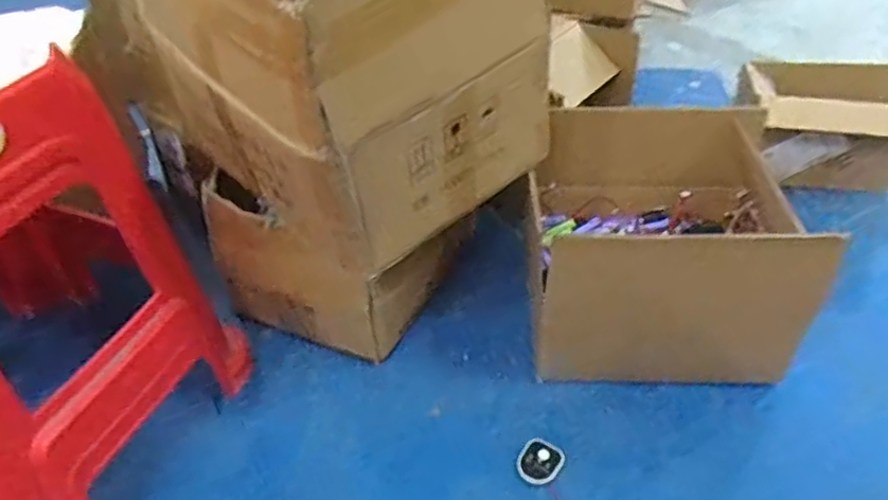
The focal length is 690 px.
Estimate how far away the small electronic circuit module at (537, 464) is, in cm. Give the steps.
Edges: (550, 443), (528, 484)
Actual size ≈ 5.9 cm
Size in pixels = √((550 − 528)² + (484 − 443)²) = 47 px
Depth = focal length × actual size / size in pixels = 690 × 5.9 / 47 = 86.6 cm
